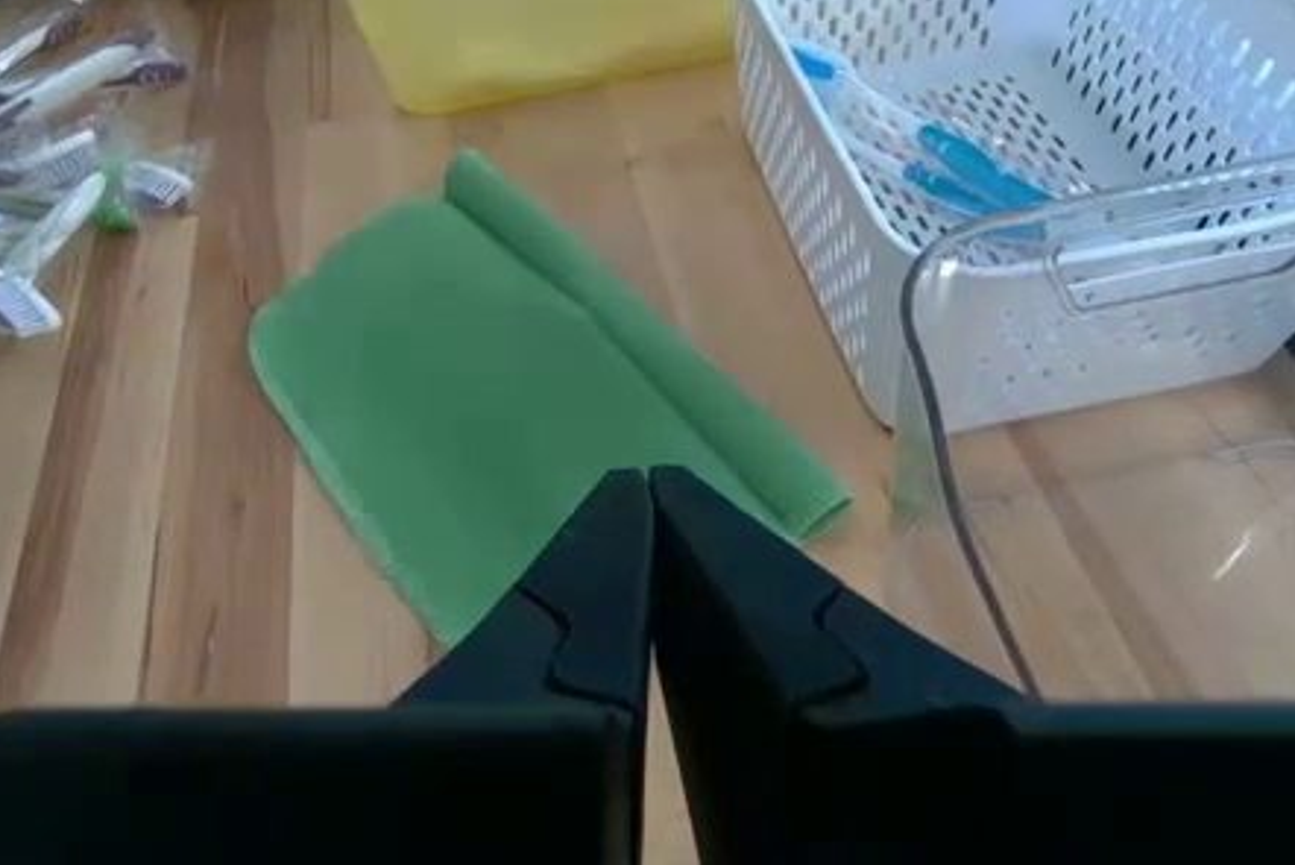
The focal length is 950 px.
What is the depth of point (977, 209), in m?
0.33
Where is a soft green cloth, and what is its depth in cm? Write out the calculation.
Location: (476, 370)
Opposite edges: (372, 550), (660, 319)
Size in pixels = sqrt((660 - 372)**2 + (550 - 319)**2) = 369 px
Physical size ~ 11.5 cm
Depth = focal length * physical size / size in pixels = 950 * 11.5 / 369 = 29.6 cm
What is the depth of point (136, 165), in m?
0.41
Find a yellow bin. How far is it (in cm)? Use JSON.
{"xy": [496, 24], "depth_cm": 38.4}
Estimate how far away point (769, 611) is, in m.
0.07
